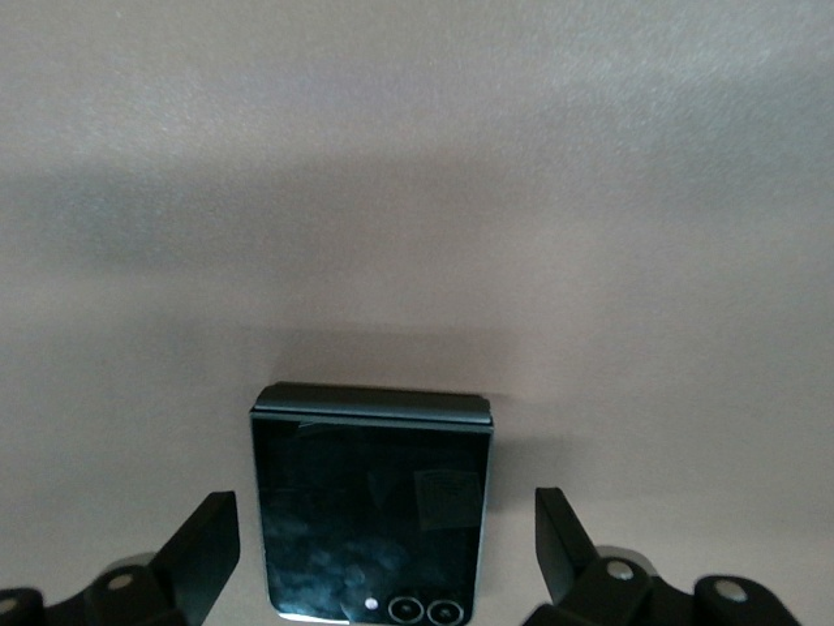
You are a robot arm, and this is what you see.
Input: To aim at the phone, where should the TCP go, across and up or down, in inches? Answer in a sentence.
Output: Slide 0.1 in left and 0.6 in up.
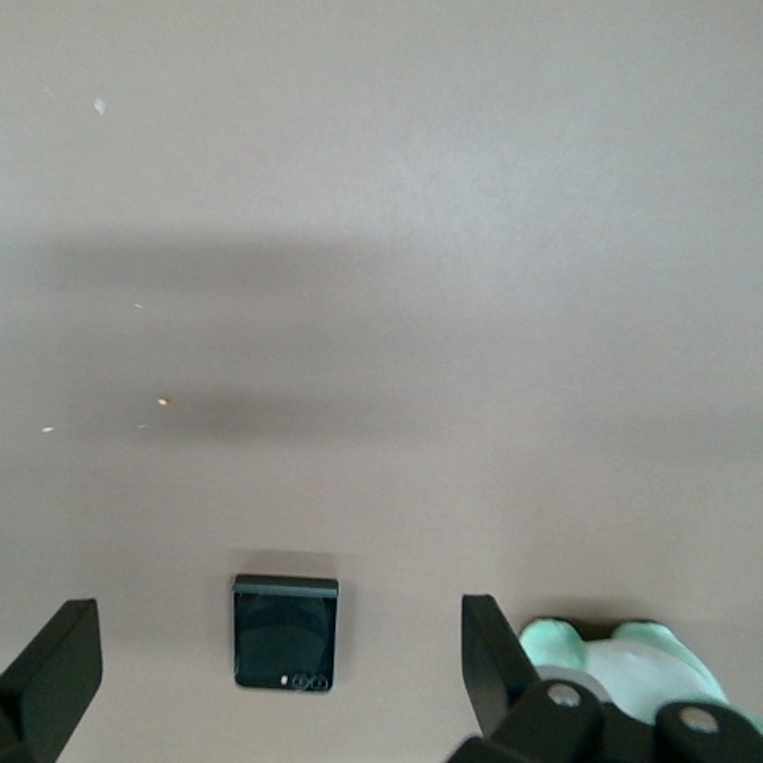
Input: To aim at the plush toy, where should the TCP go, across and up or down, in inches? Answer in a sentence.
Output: Slide 7.9 in right and 5.1 in down.
